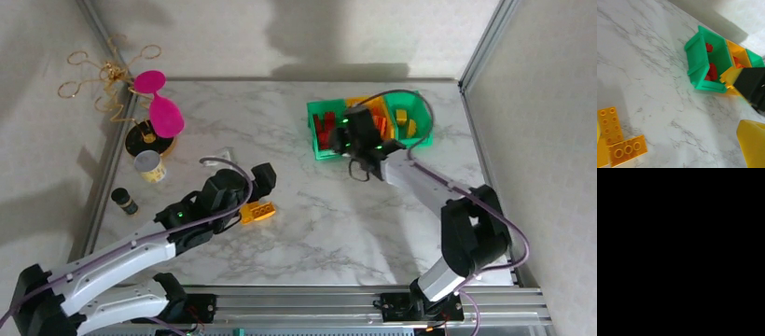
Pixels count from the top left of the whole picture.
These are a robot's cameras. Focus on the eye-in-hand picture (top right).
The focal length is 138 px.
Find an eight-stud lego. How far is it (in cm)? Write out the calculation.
Pixel: (608, 123)
Edge pixels: (605, 108), (614, 143)
Apparent span = √((614 - 605)² + (143 - 108)²) = 36 px
Physical span ≈ 6.2 cm
Distance = focal length · physical span / apparent span = 138 · 6.2 / 36 = 23.8 cm
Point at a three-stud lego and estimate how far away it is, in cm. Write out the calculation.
Pixel: (627, 151)
Edge pixels: (609, 157), (645, 143)
Apparent span = √((645 - 609)² + (157 - 143)²) = 39 px
Physical span ≈ 6.2 cm
Distance = focal length · physical span / apparent span = 138 · 6.2 / 39 = 21.9 cm
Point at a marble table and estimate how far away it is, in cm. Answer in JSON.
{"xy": [643, 52], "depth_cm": 35.3}
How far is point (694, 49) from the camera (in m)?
0.406
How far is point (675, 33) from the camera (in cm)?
45.4
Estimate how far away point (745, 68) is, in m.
0.228
